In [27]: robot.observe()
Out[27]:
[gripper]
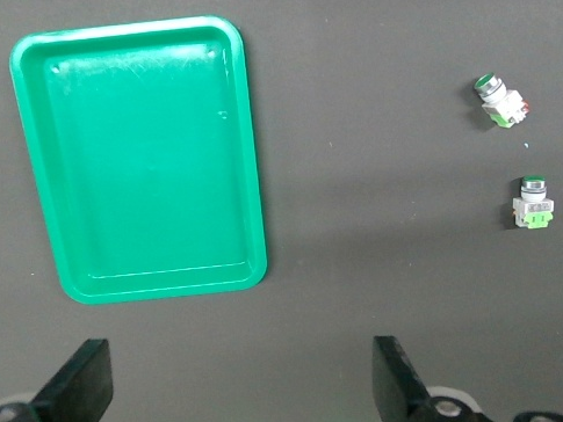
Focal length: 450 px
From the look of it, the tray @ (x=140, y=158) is 55 cm from the camera.
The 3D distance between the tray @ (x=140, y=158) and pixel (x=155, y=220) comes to 8 cm.
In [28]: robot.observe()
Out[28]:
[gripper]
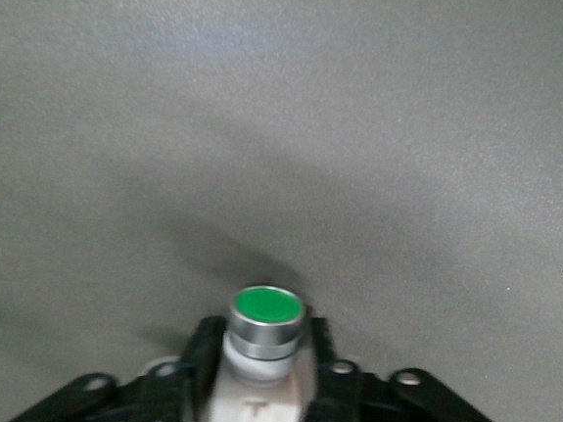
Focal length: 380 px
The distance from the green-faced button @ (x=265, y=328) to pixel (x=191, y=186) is 6 cm.
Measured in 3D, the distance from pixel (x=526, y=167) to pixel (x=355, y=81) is 8 cm.
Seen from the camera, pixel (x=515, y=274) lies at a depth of 16 cm.
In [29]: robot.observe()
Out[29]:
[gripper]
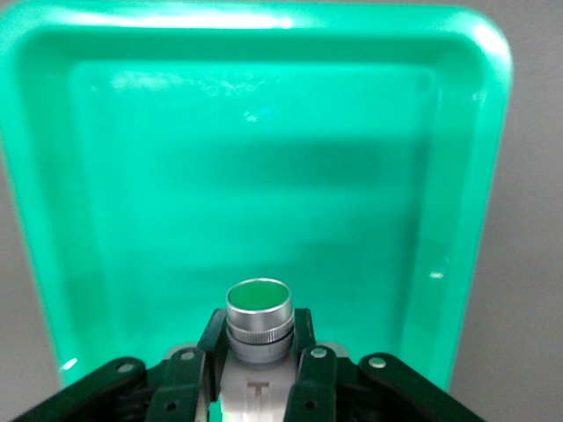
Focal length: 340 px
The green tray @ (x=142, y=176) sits 21 cm from the camera.
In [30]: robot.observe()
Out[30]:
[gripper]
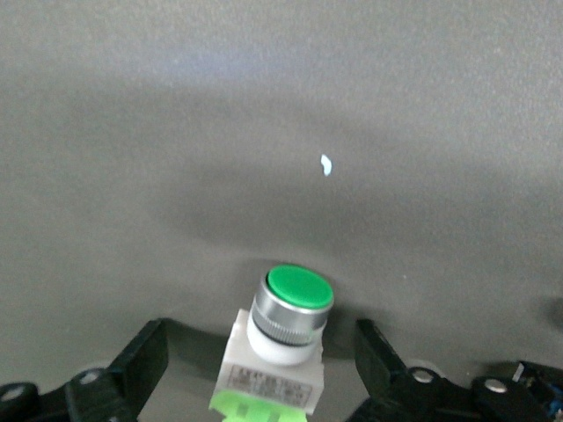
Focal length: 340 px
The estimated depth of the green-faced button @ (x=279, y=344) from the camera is 12 cm.
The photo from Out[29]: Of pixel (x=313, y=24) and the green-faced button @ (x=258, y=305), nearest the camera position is the green-faced button @ (x=258, y=305).
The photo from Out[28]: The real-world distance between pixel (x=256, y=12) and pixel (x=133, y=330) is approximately 13 cm.
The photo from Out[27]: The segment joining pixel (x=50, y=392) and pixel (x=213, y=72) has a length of 46 cm.
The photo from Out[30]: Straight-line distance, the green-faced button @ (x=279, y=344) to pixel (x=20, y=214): 11 cm.
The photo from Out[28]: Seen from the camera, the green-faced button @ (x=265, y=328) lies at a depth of 13 cm.
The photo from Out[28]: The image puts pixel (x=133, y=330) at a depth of 16 cm.
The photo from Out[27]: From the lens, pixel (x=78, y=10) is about 50 cm away.
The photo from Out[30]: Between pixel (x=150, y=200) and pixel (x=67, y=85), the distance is 5 cm.
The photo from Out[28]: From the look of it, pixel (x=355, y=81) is 13 cm from the camera.
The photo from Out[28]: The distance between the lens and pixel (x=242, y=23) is 13 cm.
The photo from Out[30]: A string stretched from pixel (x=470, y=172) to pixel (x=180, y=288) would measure 12 cm.
